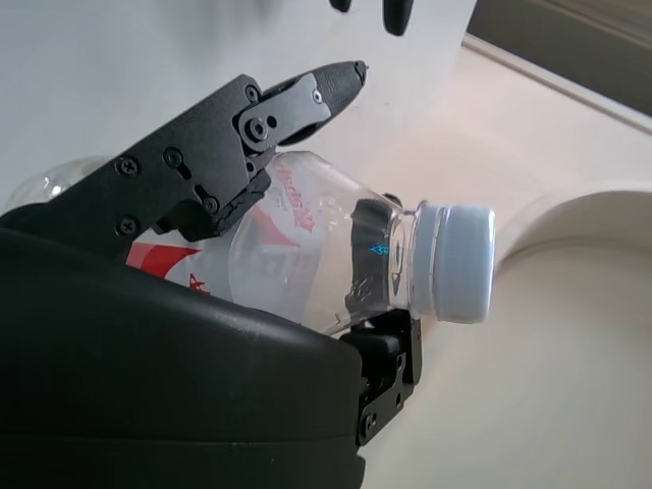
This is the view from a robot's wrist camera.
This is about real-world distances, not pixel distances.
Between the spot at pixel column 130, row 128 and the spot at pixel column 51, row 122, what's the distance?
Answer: About 5.4 centimetres.
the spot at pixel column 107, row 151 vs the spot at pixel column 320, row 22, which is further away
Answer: The spot at pixel column 320, row 22.
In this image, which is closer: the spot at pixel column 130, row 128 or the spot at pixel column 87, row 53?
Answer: The spot at pixel column 87, row 53.
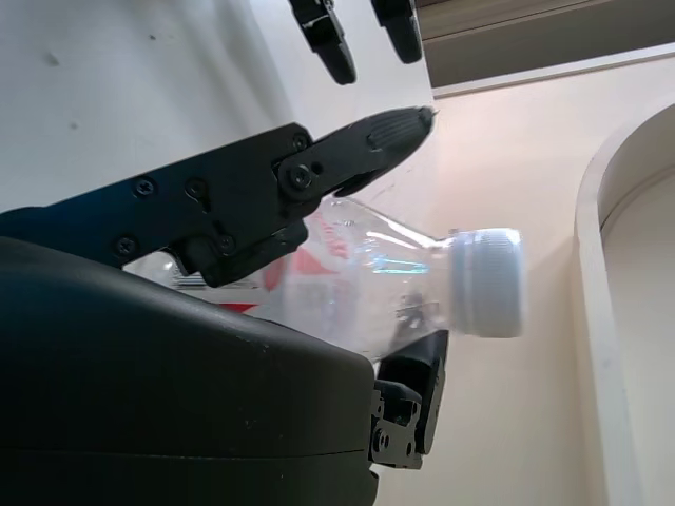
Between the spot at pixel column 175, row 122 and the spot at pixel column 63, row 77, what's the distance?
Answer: About 6.0 centimetres.
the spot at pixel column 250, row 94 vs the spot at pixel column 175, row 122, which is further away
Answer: The spot at pixel column 250, row 94.
